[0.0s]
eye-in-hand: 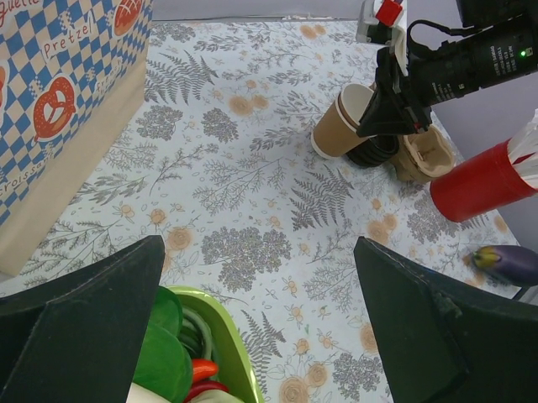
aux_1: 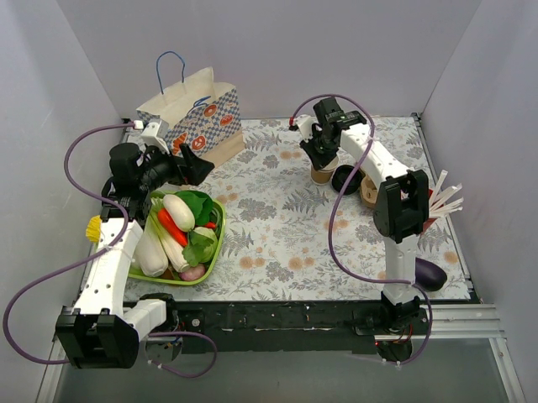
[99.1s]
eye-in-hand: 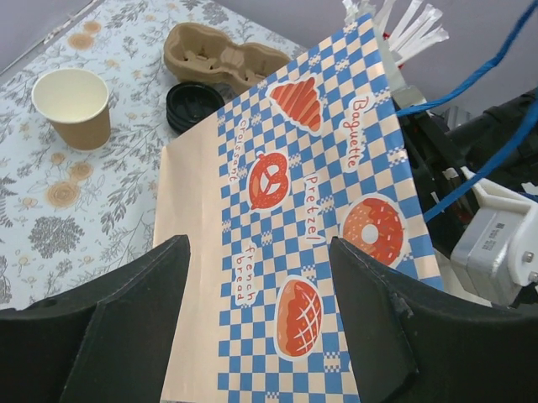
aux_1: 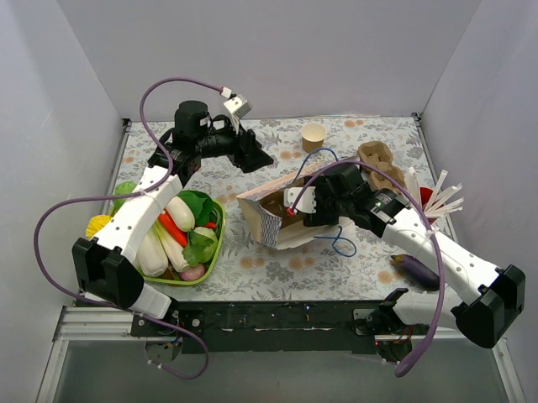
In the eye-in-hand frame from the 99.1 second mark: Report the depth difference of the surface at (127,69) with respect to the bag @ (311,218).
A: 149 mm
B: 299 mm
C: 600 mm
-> B
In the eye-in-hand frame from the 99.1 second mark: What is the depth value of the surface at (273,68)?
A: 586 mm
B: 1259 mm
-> A
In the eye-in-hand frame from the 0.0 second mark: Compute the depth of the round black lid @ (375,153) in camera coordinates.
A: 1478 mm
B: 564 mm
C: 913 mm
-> B
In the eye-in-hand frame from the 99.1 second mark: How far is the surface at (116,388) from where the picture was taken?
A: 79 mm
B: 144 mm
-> A
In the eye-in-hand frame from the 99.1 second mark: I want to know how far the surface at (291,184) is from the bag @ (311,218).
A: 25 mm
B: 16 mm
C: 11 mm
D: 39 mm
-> D
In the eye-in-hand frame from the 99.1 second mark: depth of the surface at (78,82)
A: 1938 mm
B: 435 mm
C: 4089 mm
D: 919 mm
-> B
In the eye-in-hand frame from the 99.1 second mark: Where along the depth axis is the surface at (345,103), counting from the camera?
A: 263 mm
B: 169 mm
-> A
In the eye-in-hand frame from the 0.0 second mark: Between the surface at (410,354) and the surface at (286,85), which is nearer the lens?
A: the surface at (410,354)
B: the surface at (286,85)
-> A
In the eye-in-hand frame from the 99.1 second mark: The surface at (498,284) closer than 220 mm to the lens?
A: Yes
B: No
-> A
